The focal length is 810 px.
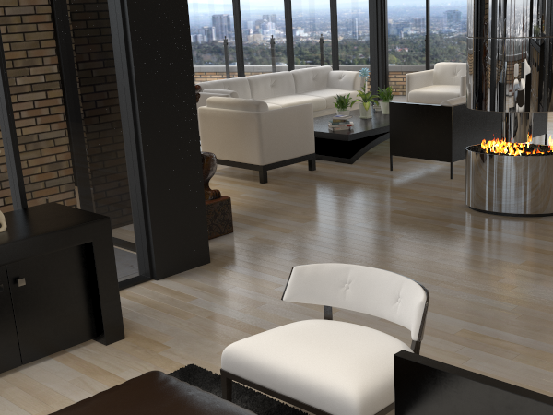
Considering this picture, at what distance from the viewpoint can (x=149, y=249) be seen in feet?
18.9

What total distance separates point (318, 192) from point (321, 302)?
4334 millimetres

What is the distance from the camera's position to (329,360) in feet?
10.8

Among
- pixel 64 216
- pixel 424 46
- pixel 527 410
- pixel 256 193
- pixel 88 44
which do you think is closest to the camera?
pixel 527 410

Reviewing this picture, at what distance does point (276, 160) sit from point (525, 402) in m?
6.52

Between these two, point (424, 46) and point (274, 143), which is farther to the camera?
point (424, 46)

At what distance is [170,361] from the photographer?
14.6 feet

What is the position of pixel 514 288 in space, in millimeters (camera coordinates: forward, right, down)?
(5201, 1553, 525)

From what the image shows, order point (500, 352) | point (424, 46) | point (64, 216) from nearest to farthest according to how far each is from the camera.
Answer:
point (500, 352)
point (64, 216)
point (424, 46)

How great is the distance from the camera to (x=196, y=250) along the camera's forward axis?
599cm

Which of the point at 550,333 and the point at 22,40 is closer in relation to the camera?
the point at 550,333

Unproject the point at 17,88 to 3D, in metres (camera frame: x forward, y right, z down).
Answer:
(5.00, -1.53, -0.70)

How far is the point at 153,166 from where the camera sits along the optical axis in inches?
222

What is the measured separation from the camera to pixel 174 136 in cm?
572

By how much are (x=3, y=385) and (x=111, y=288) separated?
77 cm

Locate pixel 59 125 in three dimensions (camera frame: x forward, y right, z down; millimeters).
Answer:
(5214, -1350, -505)

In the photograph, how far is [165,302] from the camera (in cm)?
536

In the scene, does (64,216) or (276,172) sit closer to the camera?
(64,216)

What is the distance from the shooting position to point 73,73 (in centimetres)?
523

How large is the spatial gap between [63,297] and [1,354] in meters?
0.44

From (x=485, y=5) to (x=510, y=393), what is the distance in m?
4.87

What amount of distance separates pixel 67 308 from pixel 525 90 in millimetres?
4008

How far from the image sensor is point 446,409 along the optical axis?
2.51 m
